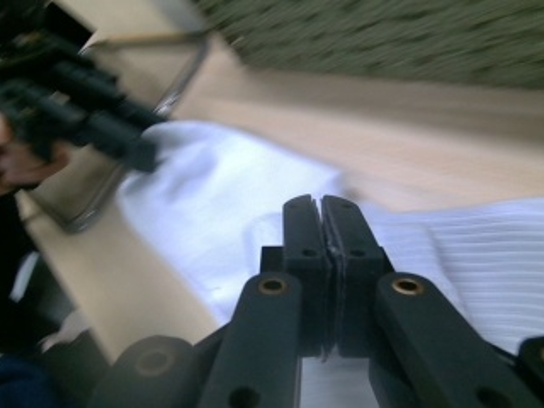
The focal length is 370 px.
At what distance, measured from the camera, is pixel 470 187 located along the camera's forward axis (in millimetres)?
137

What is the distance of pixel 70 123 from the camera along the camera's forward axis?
20.4 centimetres

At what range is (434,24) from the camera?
139 millimetres

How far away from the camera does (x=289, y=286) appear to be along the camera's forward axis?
0.226ft

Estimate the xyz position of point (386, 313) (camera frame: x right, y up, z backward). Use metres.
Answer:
(0.020, -0.019, -0.065)

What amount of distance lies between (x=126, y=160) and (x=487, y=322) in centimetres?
20.1

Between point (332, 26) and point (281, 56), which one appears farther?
point (281, 56)

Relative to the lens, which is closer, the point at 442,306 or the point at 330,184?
the point at 442,306

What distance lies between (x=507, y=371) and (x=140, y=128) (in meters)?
0.24

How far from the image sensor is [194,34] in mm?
337

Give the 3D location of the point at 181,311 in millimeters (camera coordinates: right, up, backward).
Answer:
(-47, -56, -192)

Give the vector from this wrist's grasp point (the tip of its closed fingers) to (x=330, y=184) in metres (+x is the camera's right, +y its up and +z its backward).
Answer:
(0.015, 0.017, -0.059)

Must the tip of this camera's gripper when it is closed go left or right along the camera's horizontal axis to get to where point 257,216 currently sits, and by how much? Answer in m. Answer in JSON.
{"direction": "left", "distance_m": 0.020}

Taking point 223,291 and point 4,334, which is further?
point 4,334

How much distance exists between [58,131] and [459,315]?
22.0 centimetres

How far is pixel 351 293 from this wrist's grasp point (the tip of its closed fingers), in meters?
0.04

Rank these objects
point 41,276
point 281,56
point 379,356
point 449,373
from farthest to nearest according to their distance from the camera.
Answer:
1. point 41,276
2. point 281,56
3. point 379,356
4. point 449,373

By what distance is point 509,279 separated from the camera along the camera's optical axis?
0.381 ft

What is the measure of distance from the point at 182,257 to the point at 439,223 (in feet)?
0.43

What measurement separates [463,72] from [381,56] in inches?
1.49

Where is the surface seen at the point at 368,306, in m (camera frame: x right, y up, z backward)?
(0.020, -0.022, -0.077)

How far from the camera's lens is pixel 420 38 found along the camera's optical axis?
0.15 metres

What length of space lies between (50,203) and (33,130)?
160 mm

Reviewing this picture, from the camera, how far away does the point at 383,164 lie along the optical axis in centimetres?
16.3

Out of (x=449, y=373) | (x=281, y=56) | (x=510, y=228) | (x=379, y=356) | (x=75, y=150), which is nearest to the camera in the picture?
(x=449, y=373)

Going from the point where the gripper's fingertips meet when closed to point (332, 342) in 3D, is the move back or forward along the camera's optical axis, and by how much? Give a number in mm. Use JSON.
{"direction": "back", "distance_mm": 28}

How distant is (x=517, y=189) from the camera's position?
127 millimetres
